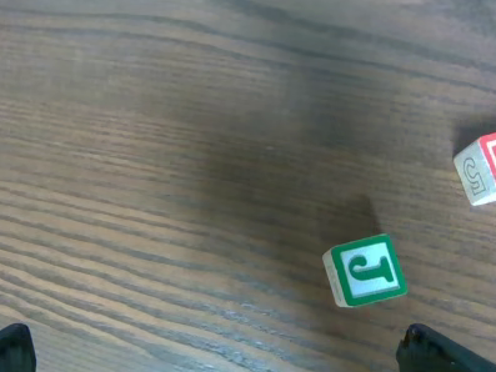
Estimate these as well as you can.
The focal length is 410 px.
If I flick the green block located at column 361, row 261 sideways toward whichever left-or-right border of the image is closest, does it go right or left?
right
Between saying the green block located at column 361, row 261 is on the photo's right and saying it is on the photo's left, which is accurate, the first or the second?
the first
